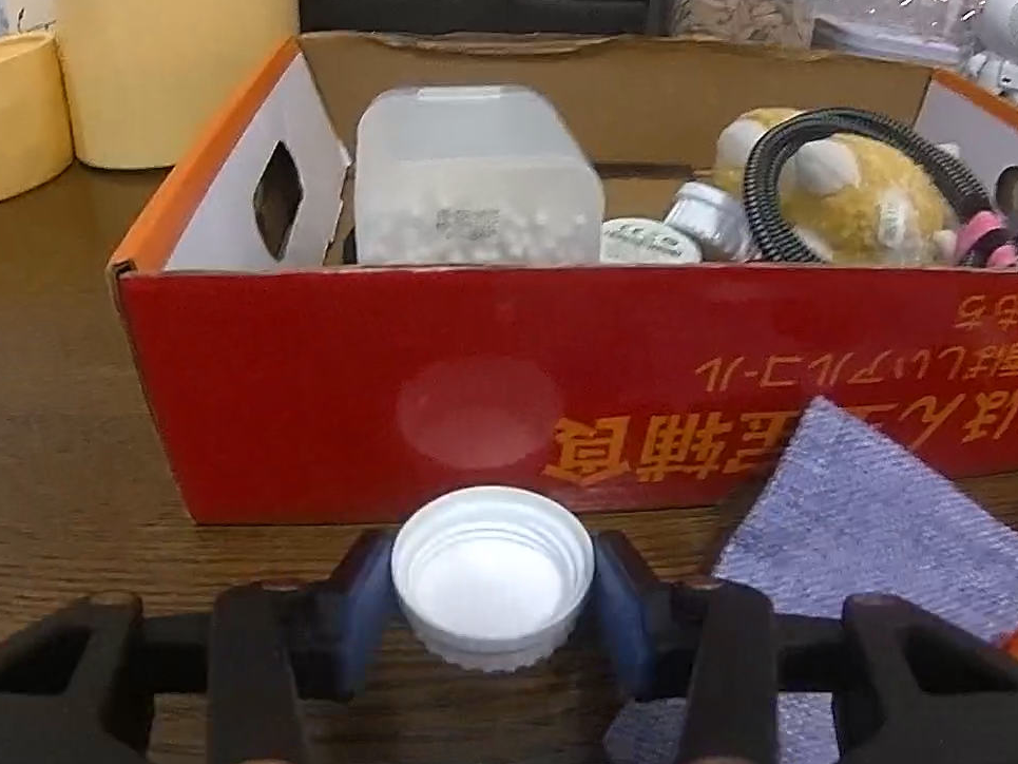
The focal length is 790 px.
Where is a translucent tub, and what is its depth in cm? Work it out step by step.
Pixel: (473, 188)
Edges: (354, 176), (598, 176)
Size in the image = 598 - 354 = 244 px
Physical size ≈ 6.5 cm
Depth = focal length · physical size / size in the image = 790 · 6.5 / 244 = 21.0 cm
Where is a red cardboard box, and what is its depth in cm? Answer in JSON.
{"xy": [668, 389], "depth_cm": 16.4}
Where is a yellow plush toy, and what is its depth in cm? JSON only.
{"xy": [846, 193], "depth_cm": 22.8}
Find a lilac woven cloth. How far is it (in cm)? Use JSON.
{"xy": [924, 578], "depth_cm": 15.6}
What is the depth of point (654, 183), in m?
0.365
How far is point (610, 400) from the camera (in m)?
0.165
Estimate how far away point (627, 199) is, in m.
0.353
